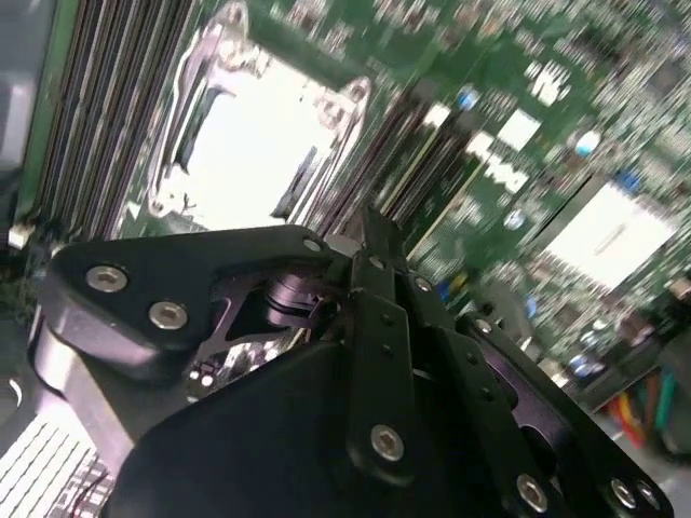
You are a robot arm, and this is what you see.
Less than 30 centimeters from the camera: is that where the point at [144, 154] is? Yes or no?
yes
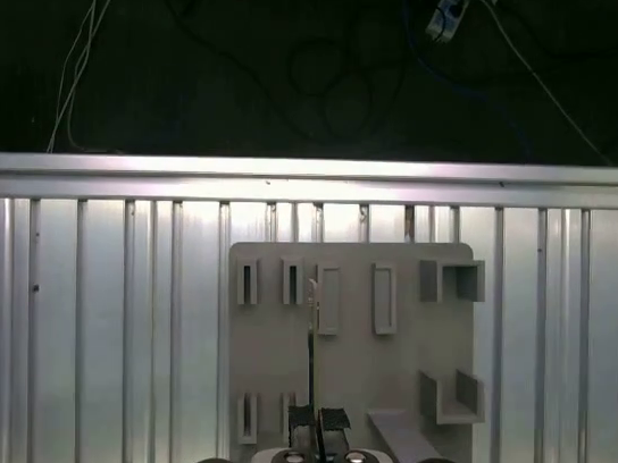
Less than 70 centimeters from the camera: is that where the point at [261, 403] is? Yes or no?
yes
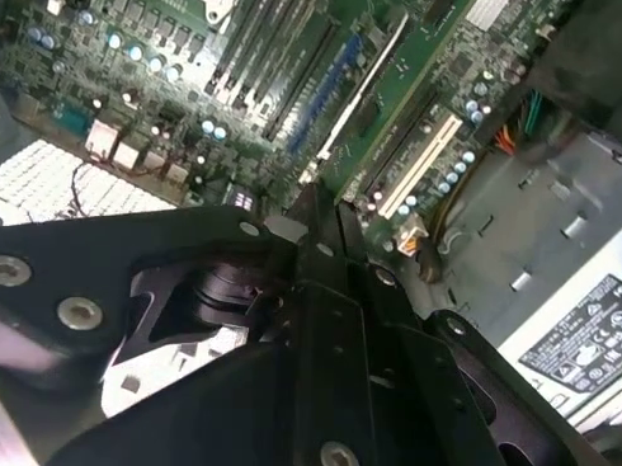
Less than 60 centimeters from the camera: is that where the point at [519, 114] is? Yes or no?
yes
